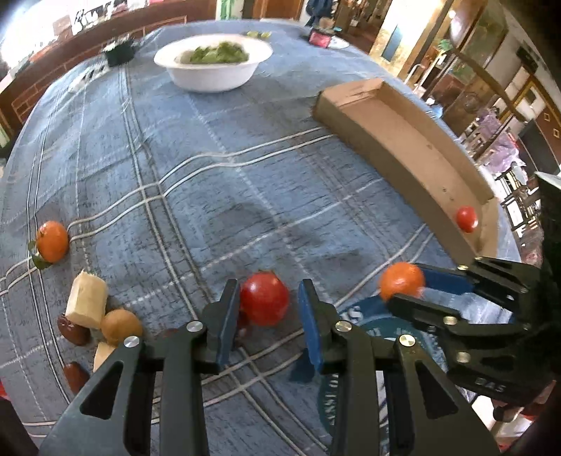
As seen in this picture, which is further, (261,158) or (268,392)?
(261,158)

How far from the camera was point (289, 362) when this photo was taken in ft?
0.411

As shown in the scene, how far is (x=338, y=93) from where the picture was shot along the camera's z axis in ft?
0.749

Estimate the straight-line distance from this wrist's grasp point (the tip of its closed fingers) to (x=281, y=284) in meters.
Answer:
0.009

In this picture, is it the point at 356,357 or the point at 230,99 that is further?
the point at 230,99

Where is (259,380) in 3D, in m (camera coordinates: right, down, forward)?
(-0.007, 0.099, 0.118)

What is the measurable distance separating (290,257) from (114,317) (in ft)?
0.425

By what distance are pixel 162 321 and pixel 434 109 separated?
2.715 meters

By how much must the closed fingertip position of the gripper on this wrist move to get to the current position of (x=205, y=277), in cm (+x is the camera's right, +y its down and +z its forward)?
(-4.3, -0.2, 1.0)

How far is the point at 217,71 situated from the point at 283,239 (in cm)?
19.2

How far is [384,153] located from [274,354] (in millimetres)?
206

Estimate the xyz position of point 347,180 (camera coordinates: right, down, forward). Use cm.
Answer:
(7.6, -4.8, 19.9)

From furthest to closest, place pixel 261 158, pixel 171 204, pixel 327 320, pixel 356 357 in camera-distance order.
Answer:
pixel 261 158 → pixel 171 204 → pixel 327 320 → pixel 356 357

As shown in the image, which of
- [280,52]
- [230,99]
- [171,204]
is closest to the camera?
[171,204]

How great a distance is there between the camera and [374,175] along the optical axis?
0.209 metres

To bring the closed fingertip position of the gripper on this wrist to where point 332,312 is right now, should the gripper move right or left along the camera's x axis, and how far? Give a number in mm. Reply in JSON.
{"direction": "right", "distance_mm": 28}

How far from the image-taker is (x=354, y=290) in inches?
6.08

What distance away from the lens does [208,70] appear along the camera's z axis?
179 millimetres

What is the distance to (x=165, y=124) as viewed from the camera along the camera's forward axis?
19.0cm

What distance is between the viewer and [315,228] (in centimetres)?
17.0

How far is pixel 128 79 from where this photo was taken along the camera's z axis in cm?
22.5

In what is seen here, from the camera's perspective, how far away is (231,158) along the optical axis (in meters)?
0.185

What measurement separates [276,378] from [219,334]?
76 millimetres

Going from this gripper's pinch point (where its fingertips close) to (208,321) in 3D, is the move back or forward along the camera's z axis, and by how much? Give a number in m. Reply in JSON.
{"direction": "back", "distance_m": 0.047}

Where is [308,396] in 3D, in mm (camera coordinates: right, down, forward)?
(27, 114, 115)

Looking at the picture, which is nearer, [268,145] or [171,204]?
[171,204]

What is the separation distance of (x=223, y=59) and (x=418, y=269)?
0.285 meters
